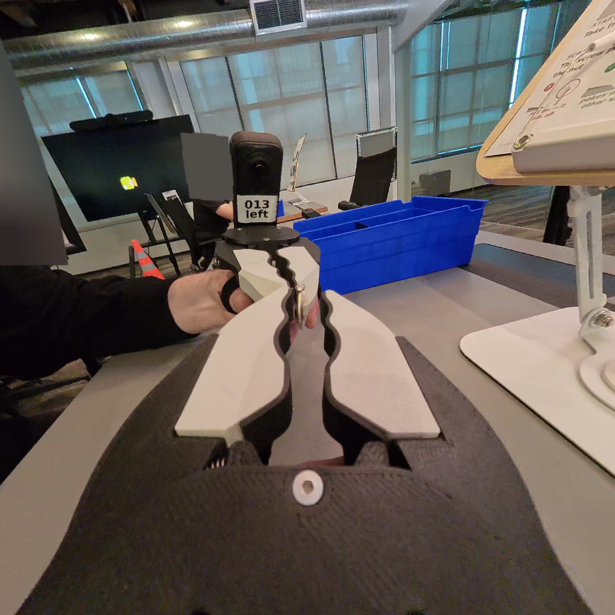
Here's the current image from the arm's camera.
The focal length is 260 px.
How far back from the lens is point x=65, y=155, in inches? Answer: 121.3 inches
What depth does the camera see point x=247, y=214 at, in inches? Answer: 10.2 inches
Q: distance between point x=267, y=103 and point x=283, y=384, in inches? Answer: 216.5 inches
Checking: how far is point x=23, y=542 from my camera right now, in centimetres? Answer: 17.6 centimetres
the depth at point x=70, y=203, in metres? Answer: 4.052 metres
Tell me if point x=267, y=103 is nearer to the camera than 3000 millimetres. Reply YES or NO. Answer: NO
